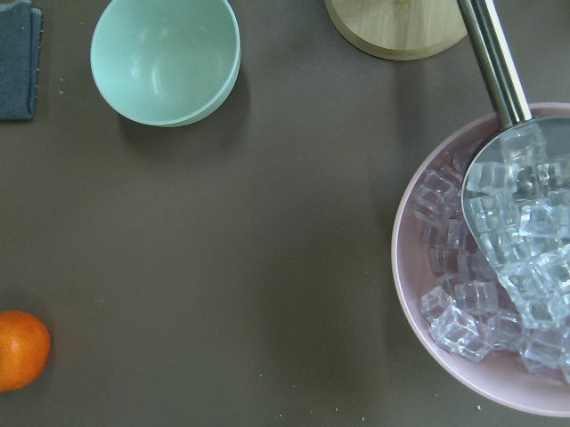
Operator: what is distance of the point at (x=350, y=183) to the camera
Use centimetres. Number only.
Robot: 38
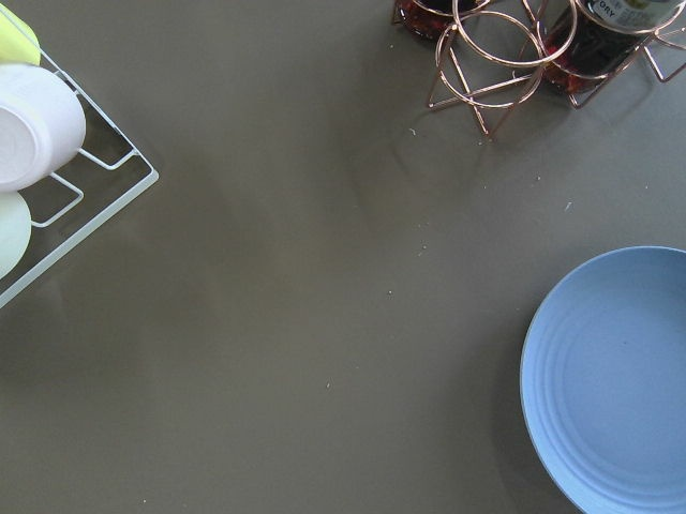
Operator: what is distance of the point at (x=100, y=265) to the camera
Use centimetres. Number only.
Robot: 41
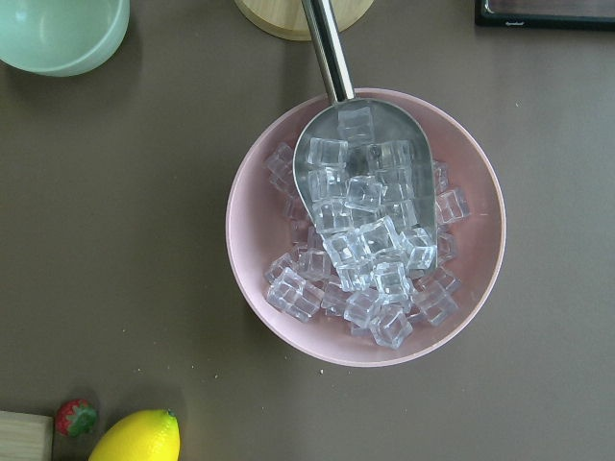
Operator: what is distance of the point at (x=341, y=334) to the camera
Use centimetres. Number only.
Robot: 36
